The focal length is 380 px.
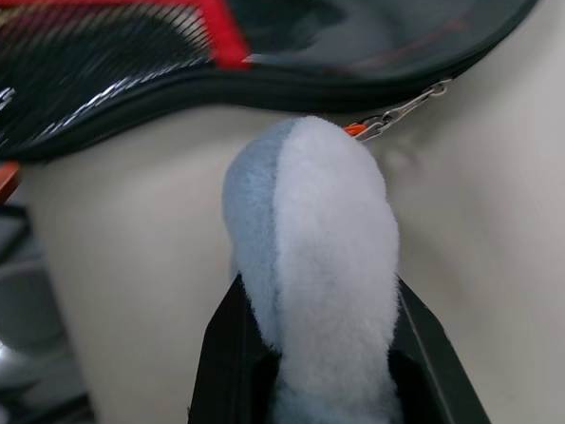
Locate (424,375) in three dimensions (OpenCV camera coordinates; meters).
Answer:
(0.022, 0.025, 0.057)

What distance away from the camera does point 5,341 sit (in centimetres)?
27.7

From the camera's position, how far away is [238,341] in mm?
61

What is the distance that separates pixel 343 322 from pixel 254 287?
0.016 meters

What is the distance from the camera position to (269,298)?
0.062 metres

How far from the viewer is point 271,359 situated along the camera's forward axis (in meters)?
0.060

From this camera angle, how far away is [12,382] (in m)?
0.268

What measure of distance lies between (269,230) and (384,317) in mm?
24

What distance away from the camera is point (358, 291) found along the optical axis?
0.062m

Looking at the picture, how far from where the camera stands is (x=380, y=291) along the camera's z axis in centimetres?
6.4

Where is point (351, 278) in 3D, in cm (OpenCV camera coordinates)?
(1.1, 1.1, 6.2)

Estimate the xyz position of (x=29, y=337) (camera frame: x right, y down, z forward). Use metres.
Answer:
(-0.194, 0.096, 0.280)

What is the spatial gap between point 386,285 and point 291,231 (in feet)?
0.065

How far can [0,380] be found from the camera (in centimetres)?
26.7

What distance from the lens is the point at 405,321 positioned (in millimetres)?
66

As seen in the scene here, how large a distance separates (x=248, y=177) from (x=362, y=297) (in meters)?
0.029

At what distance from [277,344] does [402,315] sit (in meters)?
0.023
